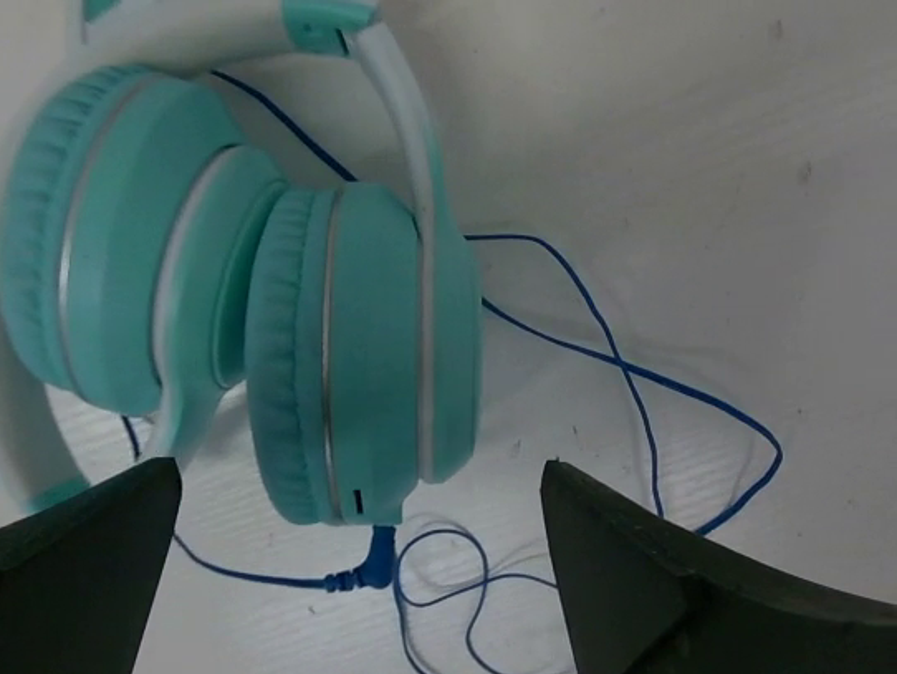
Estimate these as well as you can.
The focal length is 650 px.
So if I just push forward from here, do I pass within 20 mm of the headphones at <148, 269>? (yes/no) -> no
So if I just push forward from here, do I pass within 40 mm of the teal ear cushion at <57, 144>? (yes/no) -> no
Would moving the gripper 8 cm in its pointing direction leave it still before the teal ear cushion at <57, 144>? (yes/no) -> no
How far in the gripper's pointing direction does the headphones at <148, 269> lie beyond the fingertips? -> 3.0 cm forward.
